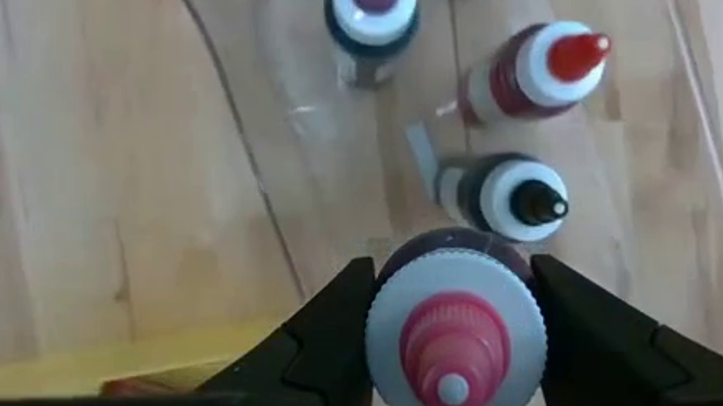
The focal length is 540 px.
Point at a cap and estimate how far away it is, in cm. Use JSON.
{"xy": [578, 51], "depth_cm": 16.7}
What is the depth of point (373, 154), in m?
0.275
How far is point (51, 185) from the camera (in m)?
0.258
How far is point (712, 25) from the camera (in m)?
0.292
